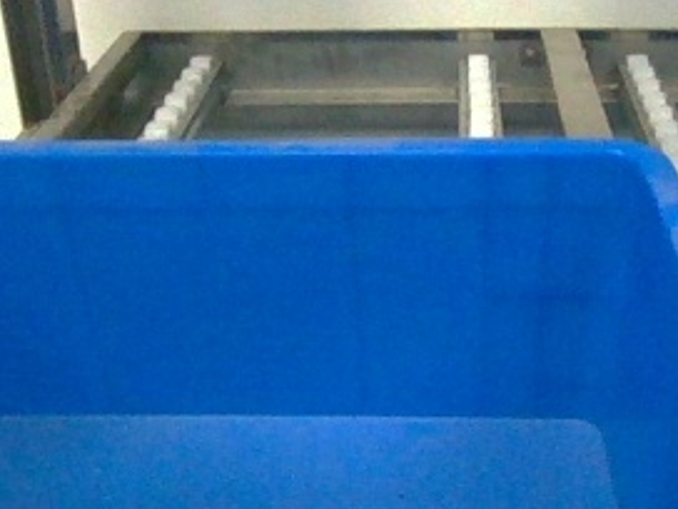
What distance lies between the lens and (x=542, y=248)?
0.47m

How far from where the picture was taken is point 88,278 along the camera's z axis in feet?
1.67

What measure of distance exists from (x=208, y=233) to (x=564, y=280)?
171 mm

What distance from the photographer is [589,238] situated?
1.531 feet

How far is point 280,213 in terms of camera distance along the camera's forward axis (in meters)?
0.48

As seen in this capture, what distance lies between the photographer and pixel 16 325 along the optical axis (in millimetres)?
525

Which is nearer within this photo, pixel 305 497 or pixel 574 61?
pixel 305 497

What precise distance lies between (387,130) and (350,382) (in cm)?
59.0

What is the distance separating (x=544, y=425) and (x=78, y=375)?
0.24 meters

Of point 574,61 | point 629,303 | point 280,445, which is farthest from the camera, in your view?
point 574,61

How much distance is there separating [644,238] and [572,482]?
133mm

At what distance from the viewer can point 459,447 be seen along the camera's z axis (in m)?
0.51

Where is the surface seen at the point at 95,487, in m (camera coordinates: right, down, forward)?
(-0.120, 0.117, 0.506)

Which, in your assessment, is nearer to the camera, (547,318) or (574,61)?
(547,318)

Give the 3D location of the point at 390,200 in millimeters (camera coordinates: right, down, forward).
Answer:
(24, -24, 469)

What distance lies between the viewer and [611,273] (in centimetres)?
47.1

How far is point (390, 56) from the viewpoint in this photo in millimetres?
1070

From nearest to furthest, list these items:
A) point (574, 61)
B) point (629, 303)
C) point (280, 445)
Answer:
1. point (629, 303)
2. point (280, 445)
3. point (574, 61)

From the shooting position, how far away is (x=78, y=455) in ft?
1.73

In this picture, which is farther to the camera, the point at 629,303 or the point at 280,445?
the point at 280,445

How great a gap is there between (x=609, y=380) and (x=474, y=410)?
7.5cm

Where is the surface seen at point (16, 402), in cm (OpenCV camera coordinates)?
(-17.1, 8.0, 55.0)

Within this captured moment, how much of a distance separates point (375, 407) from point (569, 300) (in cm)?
11.9
